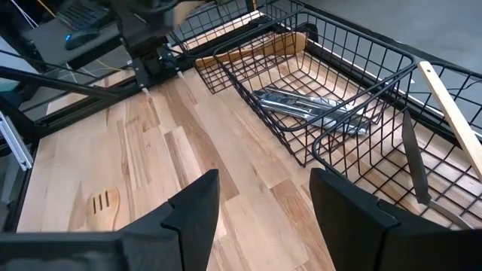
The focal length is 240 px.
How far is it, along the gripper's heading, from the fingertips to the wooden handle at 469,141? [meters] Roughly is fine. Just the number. 0.14
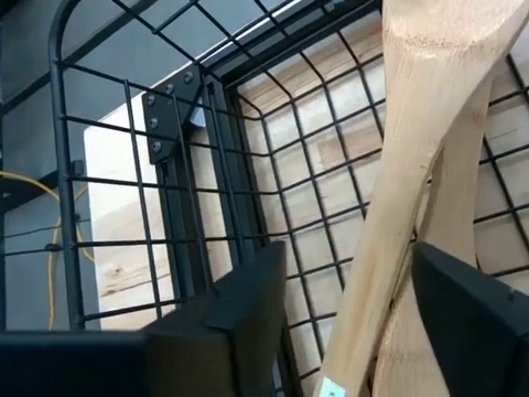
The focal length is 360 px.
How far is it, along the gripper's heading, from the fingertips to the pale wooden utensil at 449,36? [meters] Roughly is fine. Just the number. 0.05
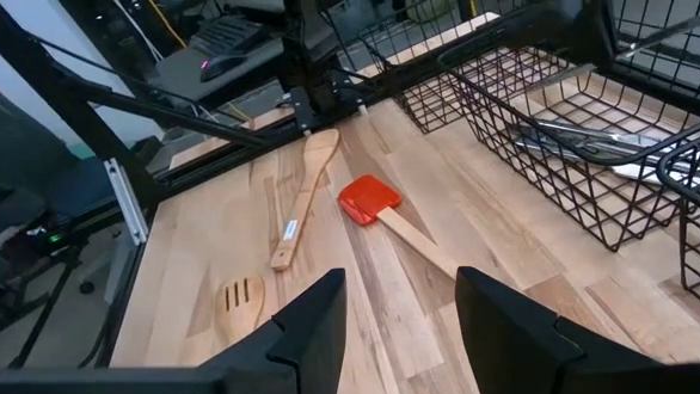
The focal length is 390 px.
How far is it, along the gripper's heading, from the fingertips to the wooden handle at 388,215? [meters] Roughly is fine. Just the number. 0.34
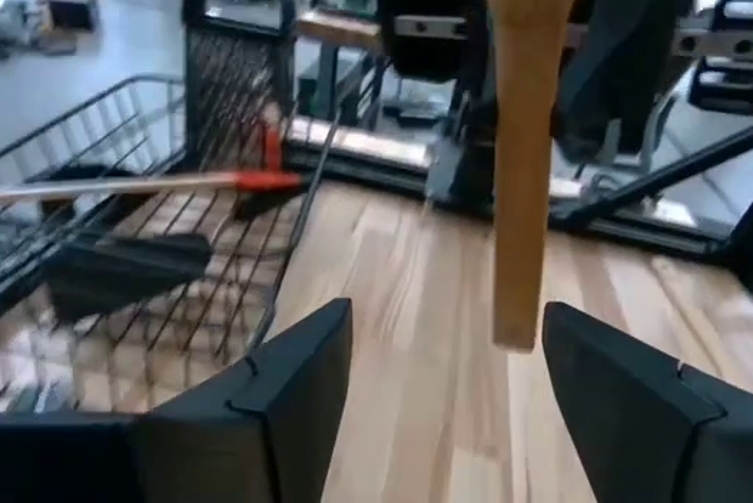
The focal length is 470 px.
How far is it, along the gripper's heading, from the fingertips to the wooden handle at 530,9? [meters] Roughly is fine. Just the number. 0.06
